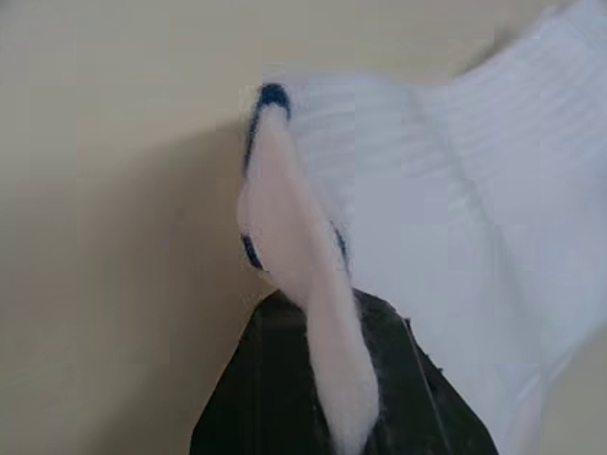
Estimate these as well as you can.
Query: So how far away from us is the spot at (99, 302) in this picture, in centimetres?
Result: 9.3 cm
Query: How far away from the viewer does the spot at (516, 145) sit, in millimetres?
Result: 160 mm
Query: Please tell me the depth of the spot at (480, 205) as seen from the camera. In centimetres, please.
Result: 13.8 cm
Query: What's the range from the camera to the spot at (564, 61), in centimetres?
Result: 18.3 cm
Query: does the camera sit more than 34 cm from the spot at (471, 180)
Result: No
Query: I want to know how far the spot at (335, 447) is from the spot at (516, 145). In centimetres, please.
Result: 12.1 cm
